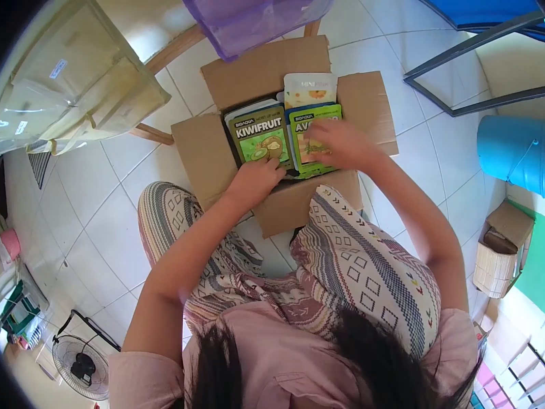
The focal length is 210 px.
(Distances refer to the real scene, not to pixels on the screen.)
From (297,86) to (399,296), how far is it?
39.5 centimetres

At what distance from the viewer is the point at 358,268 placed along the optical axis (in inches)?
8.58

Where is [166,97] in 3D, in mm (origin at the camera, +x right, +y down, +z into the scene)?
(-189, -186, 299)

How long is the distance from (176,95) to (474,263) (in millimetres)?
1454

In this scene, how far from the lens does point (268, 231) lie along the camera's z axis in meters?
0.477

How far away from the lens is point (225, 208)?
0.350 meters

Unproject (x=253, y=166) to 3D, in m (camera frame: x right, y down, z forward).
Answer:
(-0.037, -0.072, 0.394)

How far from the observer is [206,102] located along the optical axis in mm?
457

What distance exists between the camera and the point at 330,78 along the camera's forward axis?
367mm

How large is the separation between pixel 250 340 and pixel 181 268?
0.167 m

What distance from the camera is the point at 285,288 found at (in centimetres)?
35.7

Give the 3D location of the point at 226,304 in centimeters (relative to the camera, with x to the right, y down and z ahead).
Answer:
(-9.9, 20.5, 39.3)

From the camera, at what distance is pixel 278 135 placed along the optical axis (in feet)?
1.391

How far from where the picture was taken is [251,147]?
42.2 centimetres

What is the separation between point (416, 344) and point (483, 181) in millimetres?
925

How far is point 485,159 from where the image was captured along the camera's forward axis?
1.729 feet
